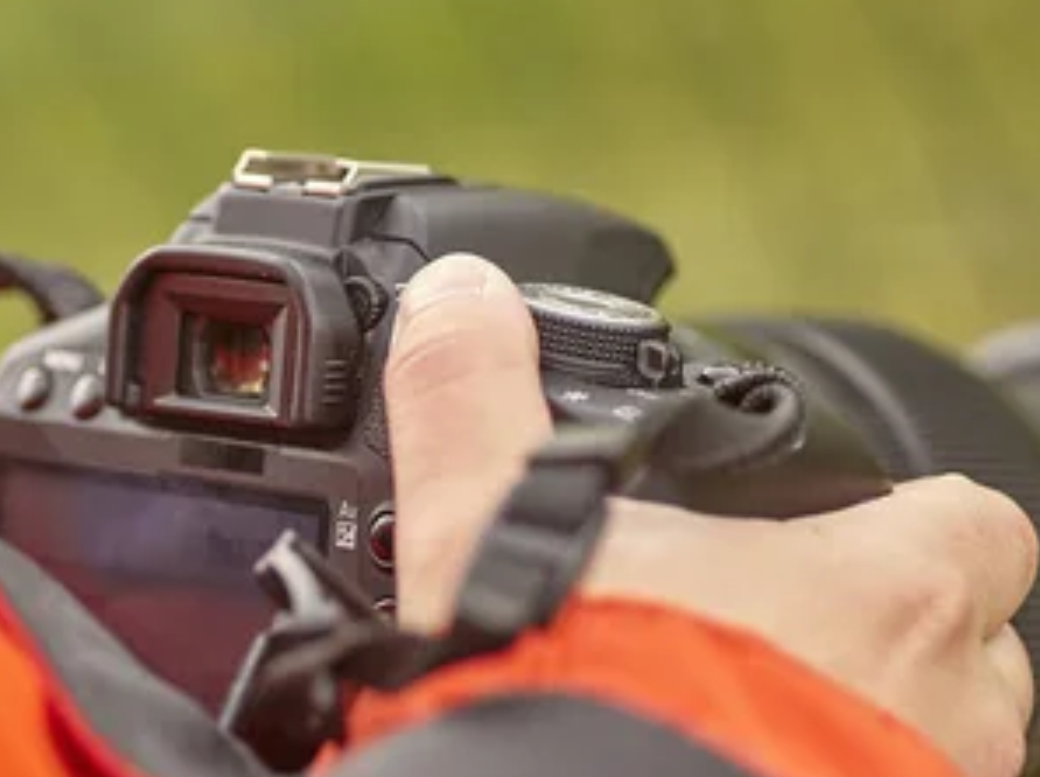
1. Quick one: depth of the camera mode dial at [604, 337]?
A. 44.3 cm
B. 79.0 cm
A
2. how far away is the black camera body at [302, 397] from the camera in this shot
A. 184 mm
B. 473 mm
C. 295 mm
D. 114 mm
B
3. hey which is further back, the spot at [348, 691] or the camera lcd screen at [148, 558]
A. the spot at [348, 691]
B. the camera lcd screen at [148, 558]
B
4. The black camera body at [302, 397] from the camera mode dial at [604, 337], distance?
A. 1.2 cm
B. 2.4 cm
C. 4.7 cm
C
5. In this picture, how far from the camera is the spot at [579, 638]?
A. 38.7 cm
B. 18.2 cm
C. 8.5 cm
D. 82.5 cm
A
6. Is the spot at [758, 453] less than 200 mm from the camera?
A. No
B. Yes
A
